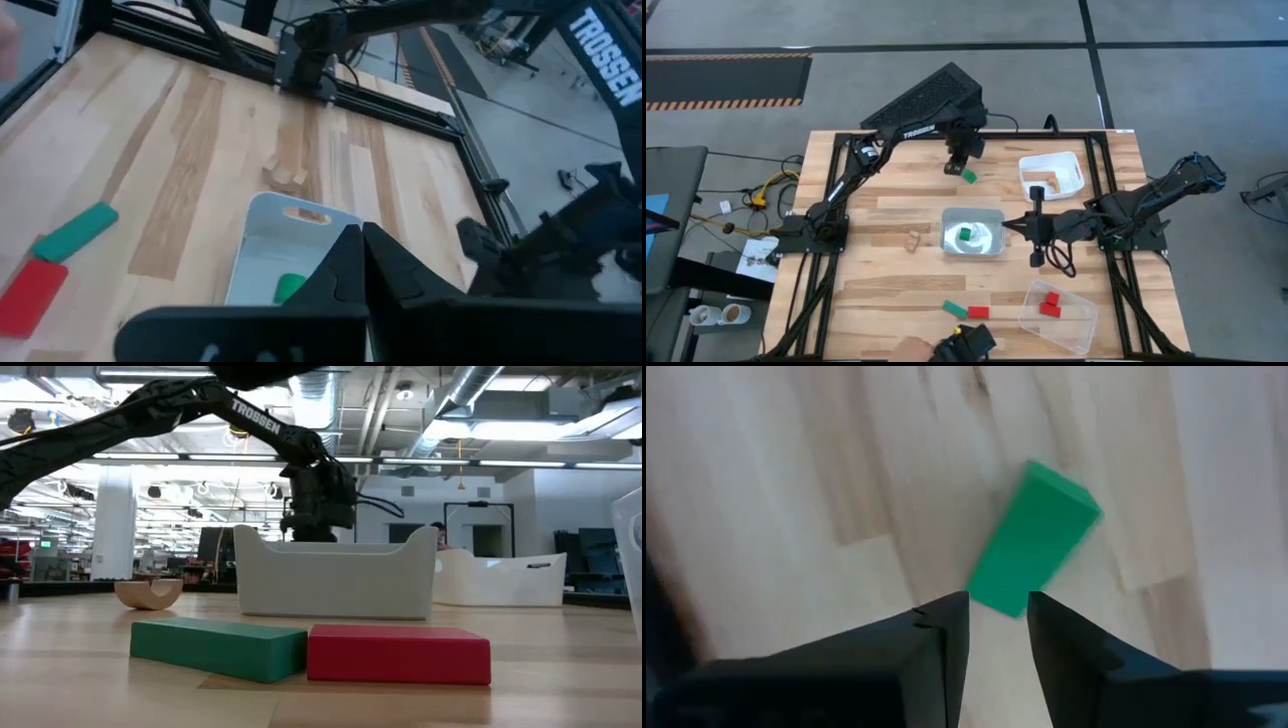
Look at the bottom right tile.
* **tool tip to the green block at (1033, 538) along axis:** 1 inch
* **the green block at (1033, 538) horizontal side vs hand:** right
* **Tool tip up/down in camera frame to the green block at (1033, 538):** up
